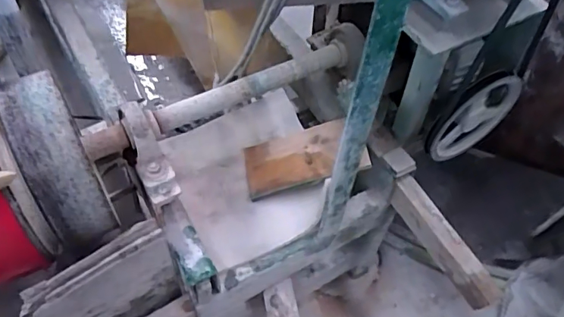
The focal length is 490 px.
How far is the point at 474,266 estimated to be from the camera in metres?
0.890

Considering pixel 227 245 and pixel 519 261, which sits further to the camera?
pixel 519 261

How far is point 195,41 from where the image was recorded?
1132 millimetres

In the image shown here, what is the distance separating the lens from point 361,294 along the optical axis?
1.300 meters

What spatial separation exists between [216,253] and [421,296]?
650mm

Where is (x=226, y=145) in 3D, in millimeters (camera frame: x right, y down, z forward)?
(-119, -27, 1047)

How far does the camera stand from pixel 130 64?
5.600ft

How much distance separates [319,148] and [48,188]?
50.6cm

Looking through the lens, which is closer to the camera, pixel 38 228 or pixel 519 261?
pixel 38 228

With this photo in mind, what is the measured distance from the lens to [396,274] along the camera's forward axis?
51.88 inches

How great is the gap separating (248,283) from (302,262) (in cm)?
12.3

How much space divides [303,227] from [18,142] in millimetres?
512

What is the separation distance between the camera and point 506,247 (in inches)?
54.27

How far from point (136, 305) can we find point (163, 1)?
2.000 feet

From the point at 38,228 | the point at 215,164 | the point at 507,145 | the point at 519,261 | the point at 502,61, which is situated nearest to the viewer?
the point at 38,228

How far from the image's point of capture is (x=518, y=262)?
1354 millimetres

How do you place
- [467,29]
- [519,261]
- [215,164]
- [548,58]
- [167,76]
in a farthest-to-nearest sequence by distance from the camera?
[167,76] > [519,261] > [548,58] > [215,164] > [467,29]

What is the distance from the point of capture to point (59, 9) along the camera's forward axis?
116.0 centimetres

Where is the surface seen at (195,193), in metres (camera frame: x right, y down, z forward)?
(-0.167, 0.068, 0.943)

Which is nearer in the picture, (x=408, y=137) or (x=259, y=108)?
(x=408, y=137)

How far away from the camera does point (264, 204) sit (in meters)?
0.958

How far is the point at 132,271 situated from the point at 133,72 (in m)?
1.110

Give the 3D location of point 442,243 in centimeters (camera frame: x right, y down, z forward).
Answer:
(29.4, 15.5, 89.9)
